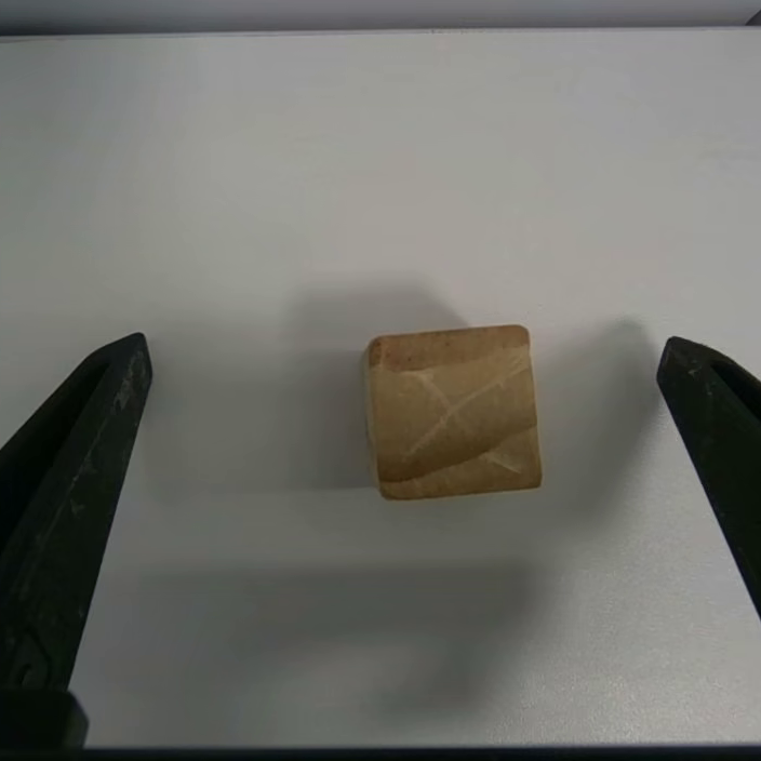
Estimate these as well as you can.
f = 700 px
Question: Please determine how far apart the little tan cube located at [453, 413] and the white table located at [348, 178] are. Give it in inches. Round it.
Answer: It comes to 2 in.

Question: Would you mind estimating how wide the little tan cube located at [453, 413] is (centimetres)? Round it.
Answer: Around 3 cm, I'd say.

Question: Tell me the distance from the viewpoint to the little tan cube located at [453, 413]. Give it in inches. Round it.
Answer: I'd say 4 in.

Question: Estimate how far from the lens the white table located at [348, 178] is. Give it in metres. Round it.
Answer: I'd estimate 0.14 m.

